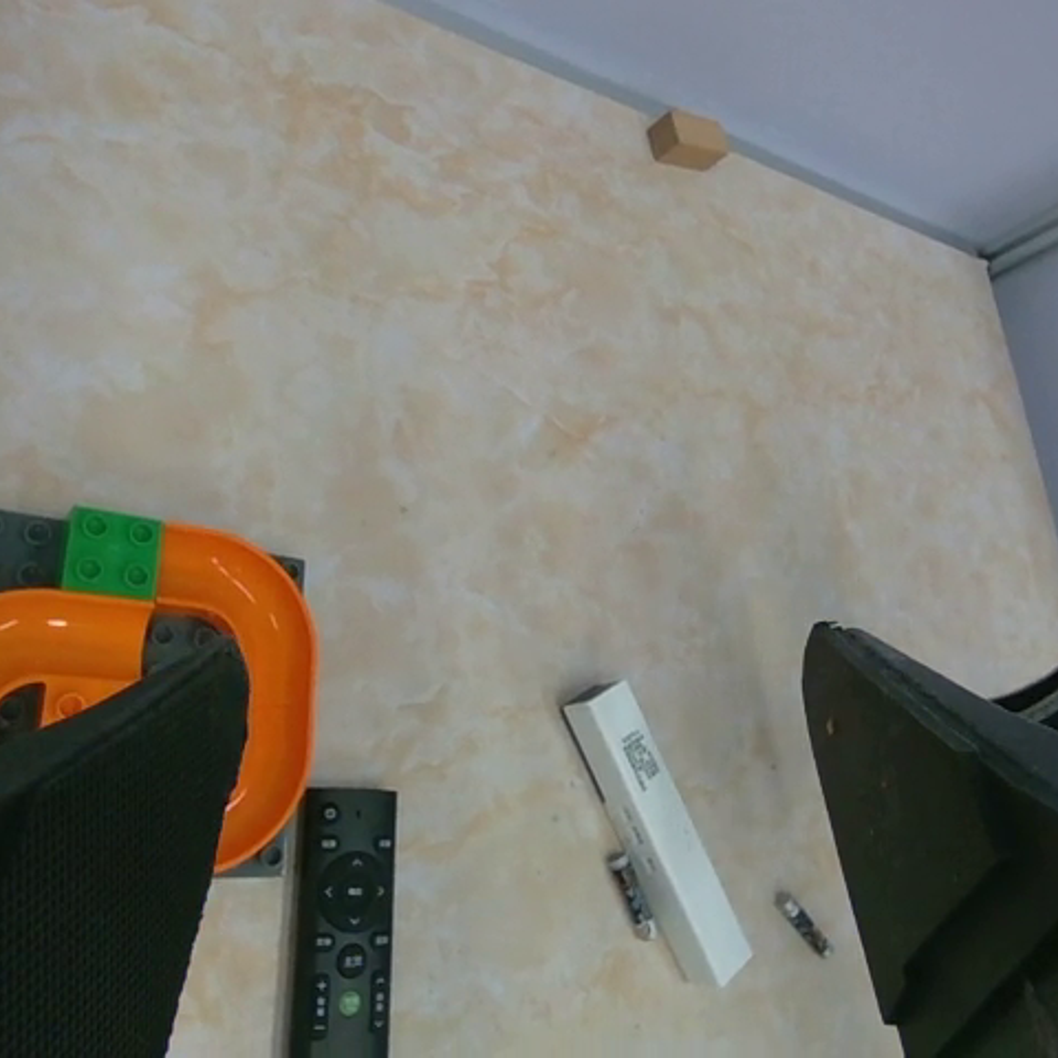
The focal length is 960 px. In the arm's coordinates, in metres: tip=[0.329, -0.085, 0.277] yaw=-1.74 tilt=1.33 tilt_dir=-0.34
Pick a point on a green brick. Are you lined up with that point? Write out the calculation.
Green brick: at (111, 560)
Going straight down, the gripper lands at: (137, 816)
Gap right in the image ≈ -0.029 m
Gap up in the image ≈ 0.083 m
Image right, in the arm's axes = (cos(yaw), sin(yaw)) = (cos(-1.74), sin(-1.74)) = (-0.168, -0.986)
Image up, in the arm's axes = (-sin(yaw), cos(yaw)) = (0.986, -0.168)
Move = gap right × image right + gap up × image up = -0.029 × (-0.168, -0.986) + 0.083 × (0.986, -0.168) = (0.087, 0.015) m
Goal = tip + move = (0.329, -0.085) + (0.087, 0.015) = (0.416, -0.070) m
Distance to move = √(0.087² + 0.015²) = 0.088 m
Lined up (within 0.02 m)? 0.088 ≥ 0.02, so no
